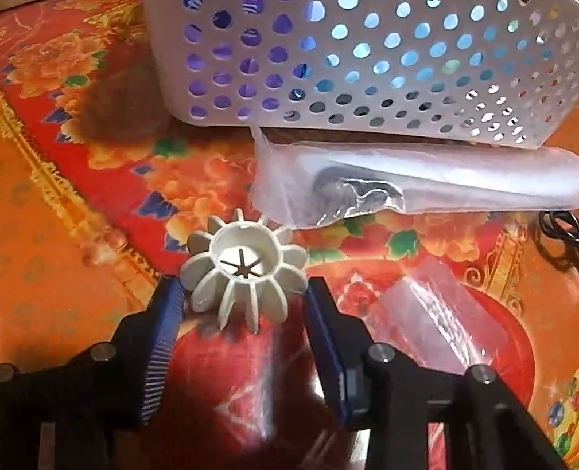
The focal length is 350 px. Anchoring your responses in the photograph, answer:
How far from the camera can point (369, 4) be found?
0.360ft

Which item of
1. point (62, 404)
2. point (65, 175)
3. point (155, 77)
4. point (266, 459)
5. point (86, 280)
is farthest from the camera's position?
point (155, 77)

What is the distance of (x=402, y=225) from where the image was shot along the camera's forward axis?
0.169 metres

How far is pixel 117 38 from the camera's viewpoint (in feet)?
0.734

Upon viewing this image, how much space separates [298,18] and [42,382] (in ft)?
0.468

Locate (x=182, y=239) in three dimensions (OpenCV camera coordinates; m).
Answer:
(-0.046, 0.003, 0.148)

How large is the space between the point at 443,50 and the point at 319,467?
175mm

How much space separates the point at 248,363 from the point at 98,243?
3.24 inches

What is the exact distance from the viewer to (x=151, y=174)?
162 mm

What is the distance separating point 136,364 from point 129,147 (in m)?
0.131

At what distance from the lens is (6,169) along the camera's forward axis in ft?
0.481

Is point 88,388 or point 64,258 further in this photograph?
point 64,258

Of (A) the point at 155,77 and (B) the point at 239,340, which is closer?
(B) the point at 239,340

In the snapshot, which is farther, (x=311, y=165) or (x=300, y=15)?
(x=311, y=165)

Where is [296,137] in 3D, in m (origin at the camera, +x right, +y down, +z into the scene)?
(0.004, -0.052, 0.186)

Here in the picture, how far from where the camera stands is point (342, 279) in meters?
0.150

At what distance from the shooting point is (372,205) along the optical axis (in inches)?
5.50

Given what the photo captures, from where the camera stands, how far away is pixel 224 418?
11.4 centimetres

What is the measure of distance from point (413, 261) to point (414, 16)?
0.353ft

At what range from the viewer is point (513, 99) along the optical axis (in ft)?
0.526

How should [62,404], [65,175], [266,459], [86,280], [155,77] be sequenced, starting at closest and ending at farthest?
[62,404] → [266,459] → [86,280] → [65,175] → [155,77]

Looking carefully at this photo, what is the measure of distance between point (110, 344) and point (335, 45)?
0.133 metres

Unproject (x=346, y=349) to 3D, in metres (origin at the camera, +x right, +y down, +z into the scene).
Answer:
(0.015, 0.030, 0.087)
